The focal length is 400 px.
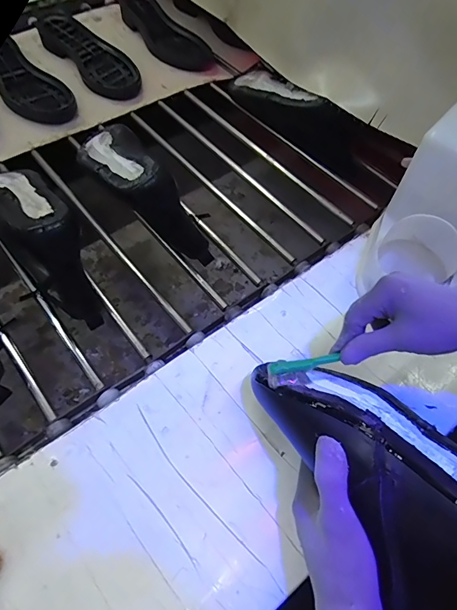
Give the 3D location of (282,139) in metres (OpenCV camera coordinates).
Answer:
(0.094, -0.289, 0.687)

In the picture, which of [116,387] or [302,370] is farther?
[116,387]

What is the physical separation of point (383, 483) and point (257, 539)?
14.0cm

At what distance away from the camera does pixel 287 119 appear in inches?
23.96

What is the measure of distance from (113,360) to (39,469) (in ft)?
0.888

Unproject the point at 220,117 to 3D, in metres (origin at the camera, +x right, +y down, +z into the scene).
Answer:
(-0.013, -0.334, 0.703)

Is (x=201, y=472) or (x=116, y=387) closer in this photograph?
(x=201, y=472)

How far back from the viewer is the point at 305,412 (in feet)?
1.059

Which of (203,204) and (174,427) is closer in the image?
(174,427)

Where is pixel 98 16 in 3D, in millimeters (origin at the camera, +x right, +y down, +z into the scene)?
(-280, -623, 859)

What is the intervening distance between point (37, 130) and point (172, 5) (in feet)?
1.524

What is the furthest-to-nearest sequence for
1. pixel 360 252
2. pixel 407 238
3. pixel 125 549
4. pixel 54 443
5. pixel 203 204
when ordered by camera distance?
pixel 203 204, pixel 360 252, pixel 407 238, pixel 54 443, pixel 125 549

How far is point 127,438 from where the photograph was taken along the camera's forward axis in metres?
0.393

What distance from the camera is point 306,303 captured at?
47.2 centimetres

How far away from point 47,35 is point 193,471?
84.4cm

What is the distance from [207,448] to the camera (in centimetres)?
39.1

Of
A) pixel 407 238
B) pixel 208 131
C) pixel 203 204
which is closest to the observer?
pixel 407 238

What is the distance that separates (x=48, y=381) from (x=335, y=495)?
0.477 meters

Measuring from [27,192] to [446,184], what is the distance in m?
0.486

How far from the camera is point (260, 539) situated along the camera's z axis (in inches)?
13.79

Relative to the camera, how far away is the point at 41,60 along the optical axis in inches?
30.00

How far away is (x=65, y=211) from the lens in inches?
17.70

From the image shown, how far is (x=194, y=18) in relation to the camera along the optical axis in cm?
84.0
